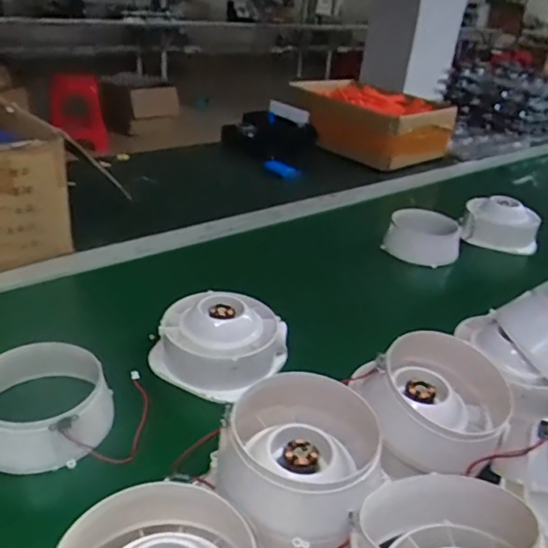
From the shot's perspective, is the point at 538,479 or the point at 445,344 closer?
the point at 538,479

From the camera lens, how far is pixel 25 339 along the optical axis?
2.646 feet

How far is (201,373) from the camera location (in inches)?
23.46

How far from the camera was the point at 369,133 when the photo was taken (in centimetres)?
125.1

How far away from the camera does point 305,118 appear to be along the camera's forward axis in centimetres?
133.2

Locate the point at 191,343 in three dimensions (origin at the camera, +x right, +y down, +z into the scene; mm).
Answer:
(-87, 73, 578)

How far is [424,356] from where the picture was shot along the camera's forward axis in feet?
1.831

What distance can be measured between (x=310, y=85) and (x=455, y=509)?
47.37 inches

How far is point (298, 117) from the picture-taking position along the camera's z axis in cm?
133.3

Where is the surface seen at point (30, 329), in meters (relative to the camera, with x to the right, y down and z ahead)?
(-0.360, 0.082, 0.807)

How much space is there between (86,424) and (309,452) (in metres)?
0.199

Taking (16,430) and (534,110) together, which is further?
(534,110)

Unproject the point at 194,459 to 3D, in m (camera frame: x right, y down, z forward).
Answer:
(-0.064, 0.149, 0.439)

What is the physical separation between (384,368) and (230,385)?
195mm

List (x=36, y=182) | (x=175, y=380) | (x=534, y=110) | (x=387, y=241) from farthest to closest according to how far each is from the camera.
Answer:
(x=534, y=110) > (x=387, y=241) > (x=36, y=182) > (x=175, y=380)

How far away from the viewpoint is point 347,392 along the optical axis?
45.2 cm

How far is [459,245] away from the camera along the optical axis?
0.943 metres

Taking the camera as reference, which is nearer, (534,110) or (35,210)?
(35,210)

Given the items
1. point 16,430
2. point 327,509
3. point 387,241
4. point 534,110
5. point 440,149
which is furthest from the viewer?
point 534,110

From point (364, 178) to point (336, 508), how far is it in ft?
3.293

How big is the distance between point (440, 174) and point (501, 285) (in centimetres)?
48.9

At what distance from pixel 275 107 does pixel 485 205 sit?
2.057 ft

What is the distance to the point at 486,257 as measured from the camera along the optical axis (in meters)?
0.966
